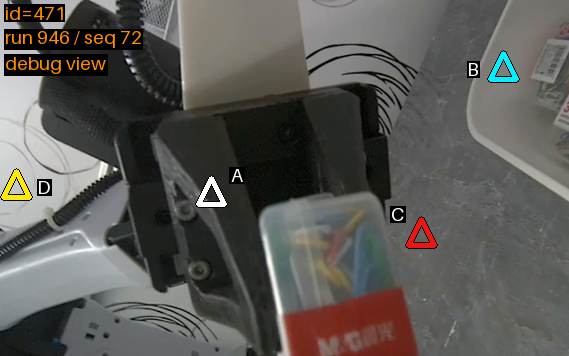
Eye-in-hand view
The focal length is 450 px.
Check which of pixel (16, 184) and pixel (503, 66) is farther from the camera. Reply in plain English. Between pixel (16, 184) and pixel (503, 66), the object deeper in the scene is pixel (16, 184).
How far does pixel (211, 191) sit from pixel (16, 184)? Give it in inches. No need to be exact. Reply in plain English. Taking depth into account, pixel (16, 184) and pixel (211, 191) are 30 inches apart.
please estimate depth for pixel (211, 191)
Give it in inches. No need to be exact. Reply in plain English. Pixel (211, 191) appears at a camera distance of 5 inches.
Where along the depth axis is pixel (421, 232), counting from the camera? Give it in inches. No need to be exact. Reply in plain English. Pixel (421, 232) sits 20 inches from the camera.
